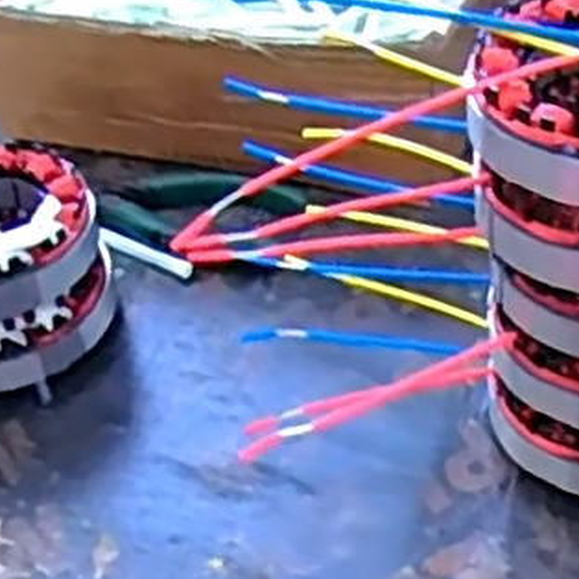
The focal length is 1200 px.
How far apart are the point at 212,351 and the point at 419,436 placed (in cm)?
9.8

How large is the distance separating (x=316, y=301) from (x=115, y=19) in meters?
0.158

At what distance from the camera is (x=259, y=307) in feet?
1.706

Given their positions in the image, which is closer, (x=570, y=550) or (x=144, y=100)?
(x=570, y=550)

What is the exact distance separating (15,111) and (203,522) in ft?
0.840

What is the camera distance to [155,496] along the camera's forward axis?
452 mm

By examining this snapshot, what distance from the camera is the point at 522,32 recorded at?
13.86 inches

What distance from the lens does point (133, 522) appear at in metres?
0.446

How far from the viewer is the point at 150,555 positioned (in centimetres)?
43.4

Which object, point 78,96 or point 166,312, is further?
point 78,96

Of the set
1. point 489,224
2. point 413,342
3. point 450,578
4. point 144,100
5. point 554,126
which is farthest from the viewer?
point 144,100

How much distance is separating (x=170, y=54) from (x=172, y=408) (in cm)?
15.6

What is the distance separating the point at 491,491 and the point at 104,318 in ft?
0.575

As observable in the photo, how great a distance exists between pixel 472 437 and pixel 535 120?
0.546ft

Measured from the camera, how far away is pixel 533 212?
0.347m

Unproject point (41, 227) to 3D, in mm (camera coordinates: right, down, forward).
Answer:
(-92, -23, 459)

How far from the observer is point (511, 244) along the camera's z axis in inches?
14.19

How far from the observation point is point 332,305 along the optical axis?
1.678ft

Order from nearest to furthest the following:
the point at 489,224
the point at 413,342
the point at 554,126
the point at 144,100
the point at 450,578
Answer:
the point at 554,126 → the point at 489,224 → the point at 450,578 → the point at 413,342 → the point at 144,100

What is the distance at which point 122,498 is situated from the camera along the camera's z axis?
1.493ft

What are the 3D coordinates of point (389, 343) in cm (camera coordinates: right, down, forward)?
(4.1, 2.2, 48.7)

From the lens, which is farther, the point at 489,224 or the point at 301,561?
the point at 301,561

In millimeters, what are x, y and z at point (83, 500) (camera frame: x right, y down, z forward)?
(-76, 79, 457)
